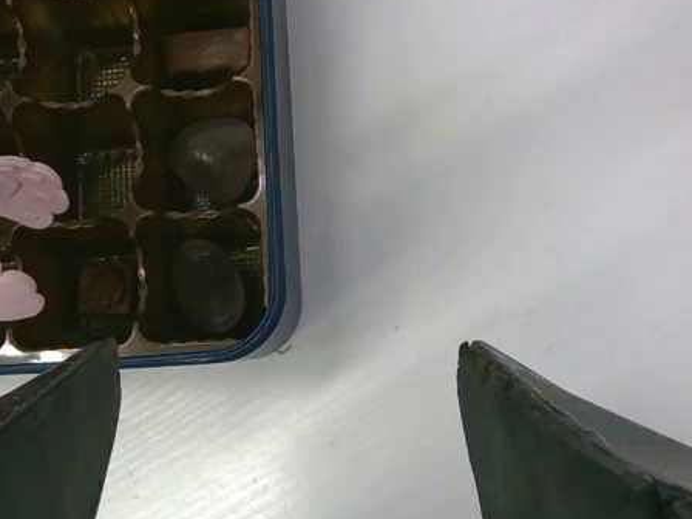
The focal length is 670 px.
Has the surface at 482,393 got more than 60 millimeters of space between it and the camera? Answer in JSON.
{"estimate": true}
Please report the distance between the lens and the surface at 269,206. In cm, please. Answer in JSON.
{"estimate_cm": 20.7}
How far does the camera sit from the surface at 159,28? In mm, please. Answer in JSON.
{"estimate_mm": 244}
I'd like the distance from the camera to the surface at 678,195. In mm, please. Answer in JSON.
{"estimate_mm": 260}
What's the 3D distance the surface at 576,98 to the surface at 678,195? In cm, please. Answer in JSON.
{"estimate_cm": 5.3}
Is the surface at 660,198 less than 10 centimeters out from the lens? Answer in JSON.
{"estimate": false}
